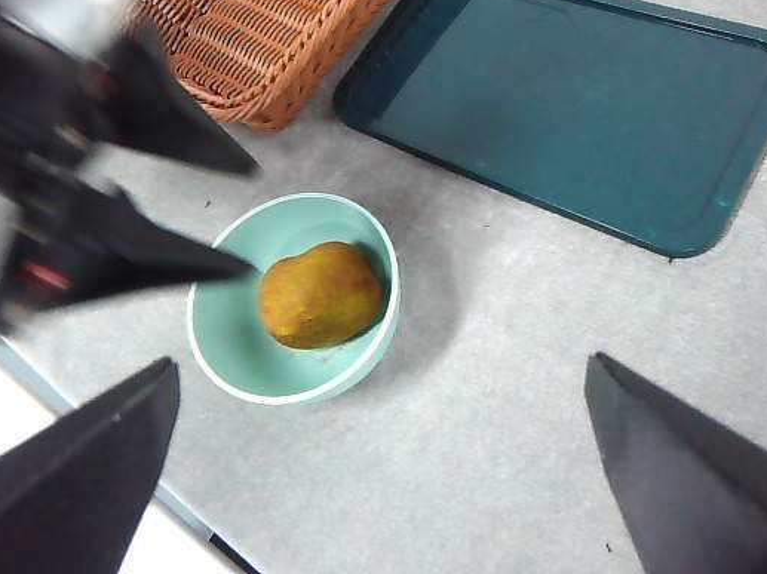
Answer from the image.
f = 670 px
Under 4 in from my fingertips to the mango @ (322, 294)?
No
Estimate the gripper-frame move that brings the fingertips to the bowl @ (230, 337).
3.3 in left, then 4.9 in down, then 8.5 in forward
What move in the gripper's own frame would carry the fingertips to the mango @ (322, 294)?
1.3 in left, then 3.9 in down, then 8.5 in forward
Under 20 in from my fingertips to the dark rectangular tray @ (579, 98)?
Yes
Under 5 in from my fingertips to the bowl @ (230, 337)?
No
